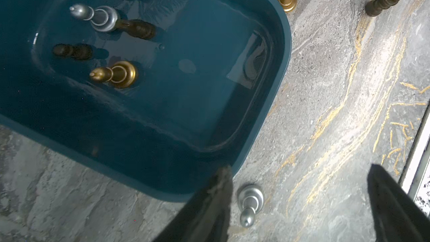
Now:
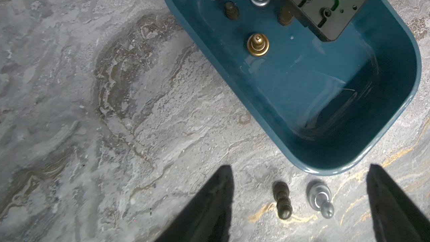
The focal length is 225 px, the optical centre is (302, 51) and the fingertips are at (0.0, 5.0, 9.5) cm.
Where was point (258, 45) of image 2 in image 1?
[118, 76]
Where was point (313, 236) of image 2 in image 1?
[260, 240]
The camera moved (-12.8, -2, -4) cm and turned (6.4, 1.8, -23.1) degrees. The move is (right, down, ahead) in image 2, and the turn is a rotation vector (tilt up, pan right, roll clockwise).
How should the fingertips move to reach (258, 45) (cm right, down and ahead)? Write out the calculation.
In image 1: (118, 76)
Lens distortion: small
Without the rotation = (118, 76) rotated by (-6.4, -1.8, 23.1) degrees = (106, 24)
Parallax in x = 106 - 258 = -152 px
Pixels from centre = 106 - 302 = -196 px
Depth = (focal length · move right - pixels from centre · move ahead) / parallax = (225 · (-12.8) - (-196) · (-4)) / (-152) = (-2880 - 784) / (-152) = -3664 / (-152) = 24.1 cm
Right of the camera = (x - centre x) · depth / focal length = (258 - 302) · 24.1 / 225 = -4.7 cm
Down from the camera = (y - centre y) · depth / focal length = (45 - 51) · 24.1 / 225 = -0.6 cm
From the fingertips = (right, down, depth) - fingertips = (-4.7, -0.6, 24.1) - (0.0, 5.0, 9.5) = (-4.7, -5.6, 14.6) cm
Is that point where the fingertips would close? no
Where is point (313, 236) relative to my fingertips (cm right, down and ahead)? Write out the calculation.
In image 1: (260, 240)
Lens distortion: small
Without the rotation = (260, 240) rotated by (-6.4, -1.8, 23.1) degrees = (163, 251)
Parallax in x = 163 - 313 = -150 px
Pixels from centre = 163 - 302 = -139 px
Depth = (focal length · move right - pixels from centre · move ahead) / parallax = (225 · (-12.8) - (-139) · (-4)) / (-150) = (-2880 - 556) / (-150) = -3436 / (-150) = 22.9 cm
Right of the camera ≈ 1.2 cm
Down from the camera ≈ 17.8 cm
From the fingertips = (right, down, depth) - fingertips = (1.2, 17.8, 22.9) - (0.0, 5.0, 9.5) = (1.2, 12.8, 13.4) cm
Is that point where the fingertips would close? no
